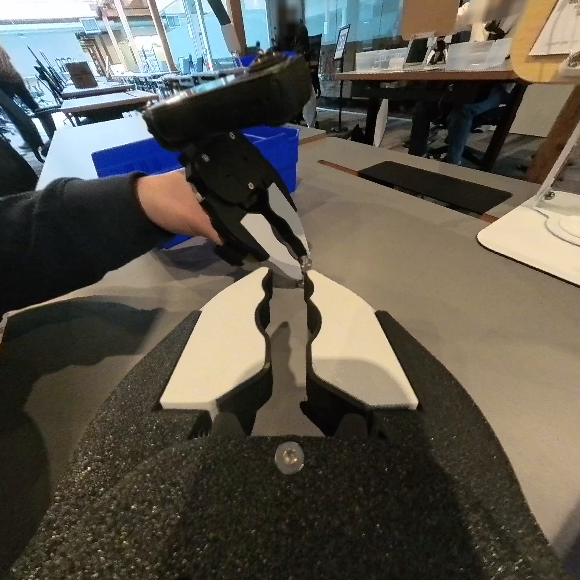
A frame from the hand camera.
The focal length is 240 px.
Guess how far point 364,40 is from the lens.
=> 377.1 cm or so.
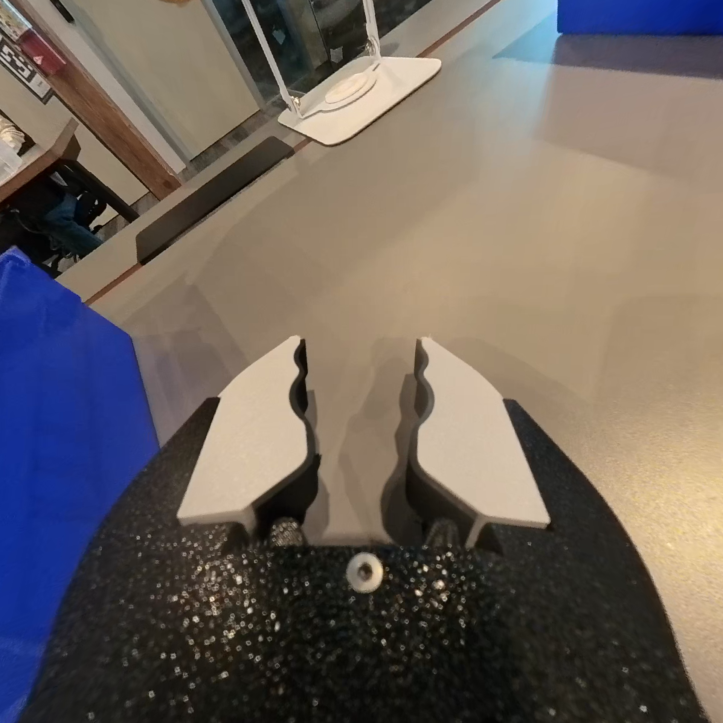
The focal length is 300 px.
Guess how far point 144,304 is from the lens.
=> 33.4 cm or so.
